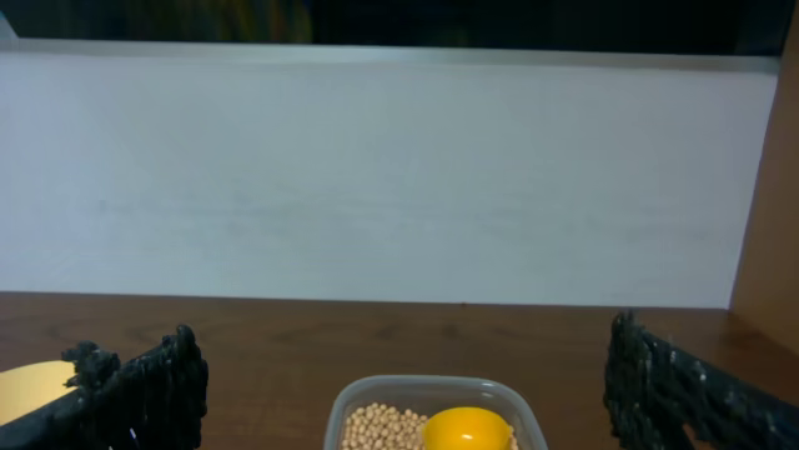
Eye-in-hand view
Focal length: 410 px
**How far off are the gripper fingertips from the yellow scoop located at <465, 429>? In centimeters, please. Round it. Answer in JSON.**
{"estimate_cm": 27}

